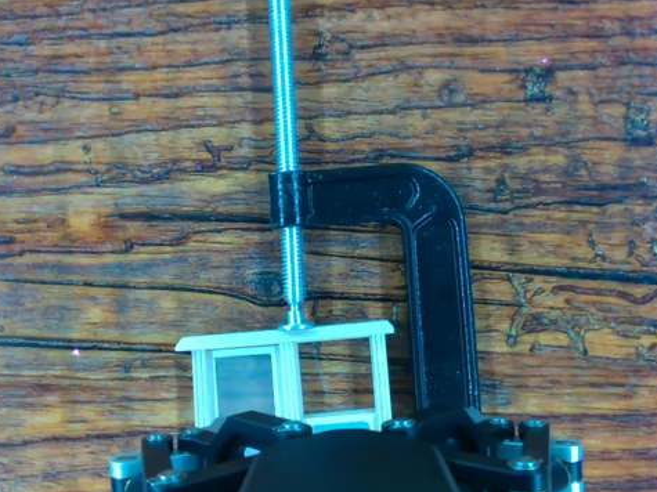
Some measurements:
Q1. What distance is the point at (625, 263) from the camera at?
A1. about 17 in

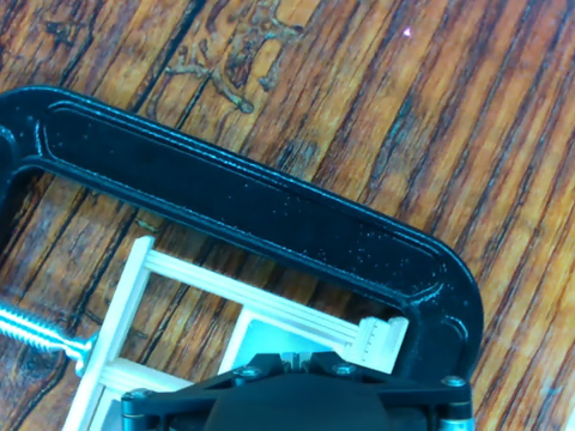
Q2. What distance is the point at (431, 235) from the camera at?
A2. about 12 in

